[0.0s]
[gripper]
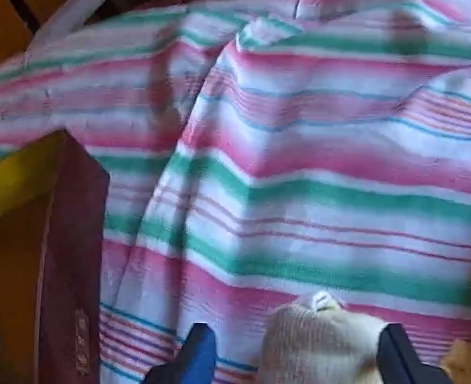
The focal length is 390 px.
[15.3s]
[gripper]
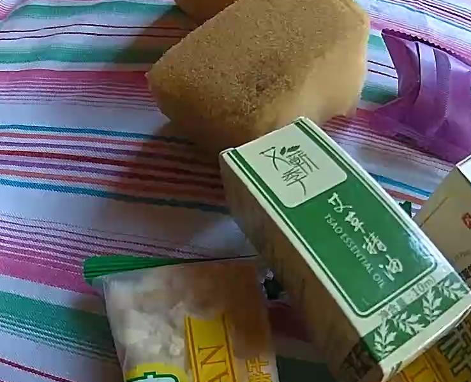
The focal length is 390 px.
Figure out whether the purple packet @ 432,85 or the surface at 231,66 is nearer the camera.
the surface at 231,66
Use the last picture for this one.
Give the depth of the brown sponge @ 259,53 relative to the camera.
12.6cm
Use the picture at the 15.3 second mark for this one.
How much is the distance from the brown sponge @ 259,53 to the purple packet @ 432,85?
7.8cm
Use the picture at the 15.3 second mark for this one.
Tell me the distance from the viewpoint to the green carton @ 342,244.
8.8cm
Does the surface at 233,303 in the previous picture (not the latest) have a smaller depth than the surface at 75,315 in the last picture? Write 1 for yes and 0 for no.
0
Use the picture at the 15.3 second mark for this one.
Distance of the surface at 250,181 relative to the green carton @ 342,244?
2.9cm
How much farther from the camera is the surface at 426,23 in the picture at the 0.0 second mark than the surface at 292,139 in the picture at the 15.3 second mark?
13.1cm
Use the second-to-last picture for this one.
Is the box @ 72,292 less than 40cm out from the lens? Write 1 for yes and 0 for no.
1
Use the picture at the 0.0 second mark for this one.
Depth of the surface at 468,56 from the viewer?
22.1cm
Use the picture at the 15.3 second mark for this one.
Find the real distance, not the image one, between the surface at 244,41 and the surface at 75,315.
11.1cm
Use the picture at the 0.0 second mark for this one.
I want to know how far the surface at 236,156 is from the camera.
24.1cm
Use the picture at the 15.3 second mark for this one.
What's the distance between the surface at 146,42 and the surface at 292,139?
12.6cm
